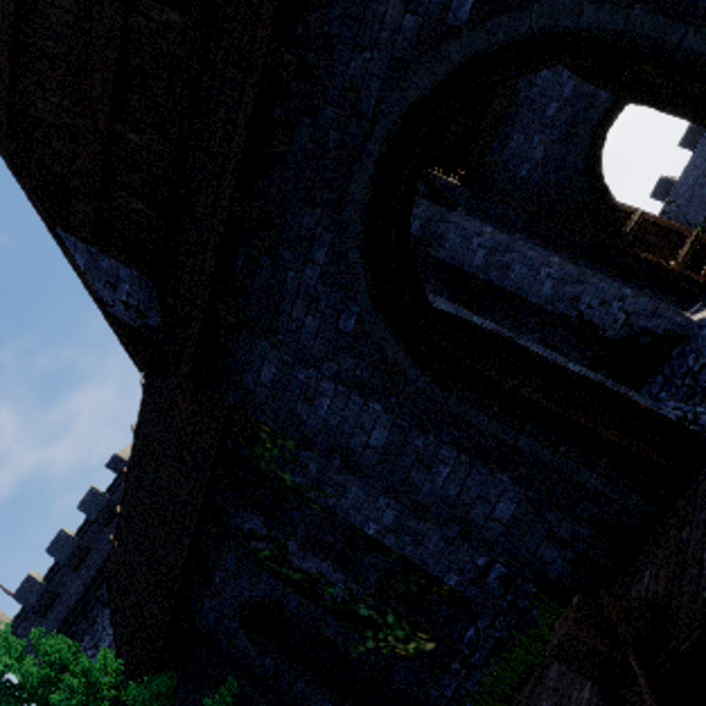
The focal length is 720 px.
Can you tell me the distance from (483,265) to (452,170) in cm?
444

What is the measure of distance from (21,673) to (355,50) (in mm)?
12162

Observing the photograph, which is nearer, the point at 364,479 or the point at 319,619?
the point at 364,479

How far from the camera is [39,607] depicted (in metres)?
31.6

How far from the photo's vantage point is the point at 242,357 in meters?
8.34

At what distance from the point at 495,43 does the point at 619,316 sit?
9.47 metres

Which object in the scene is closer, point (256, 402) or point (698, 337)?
point (256, 402)

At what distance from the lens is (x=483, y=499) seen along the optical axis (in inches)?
295

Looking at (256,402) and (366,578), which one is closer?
(256,402)

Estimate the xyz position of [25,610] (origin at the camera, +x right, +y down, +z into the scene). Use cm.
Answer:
(-1566, 1234, 3203)

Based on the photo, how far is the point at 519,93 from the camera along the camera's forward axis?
17.4 m

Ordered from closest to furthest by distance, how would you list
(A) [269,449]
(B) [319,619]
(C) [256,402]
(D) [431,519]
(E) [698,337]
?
(D) [431,519], (C) [256,402], (A) [269,449], (B) [319,619], (E) [698,337]

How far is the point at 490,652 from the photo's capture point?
11192mm

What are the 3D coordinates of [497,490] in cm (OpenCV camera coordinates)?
(143, 143, 740)

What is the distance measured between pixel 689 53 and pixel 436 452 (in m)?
3.99

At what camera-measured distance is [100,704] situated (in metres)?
13.0

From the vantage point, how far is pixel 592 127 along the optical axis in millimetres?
16761

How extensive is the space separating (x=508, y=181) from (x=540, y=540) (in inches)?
485

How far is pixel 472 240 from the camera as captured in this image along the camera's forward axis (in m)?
15.4

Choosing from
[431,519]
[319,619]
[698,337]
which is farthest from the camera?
[698,337]

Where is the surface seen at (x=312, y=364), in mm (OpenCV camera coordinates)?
(-477, 159, 8003)

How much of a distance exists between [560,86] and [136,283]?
12.0 meters

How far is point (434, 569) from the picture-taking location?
11420 millimetres
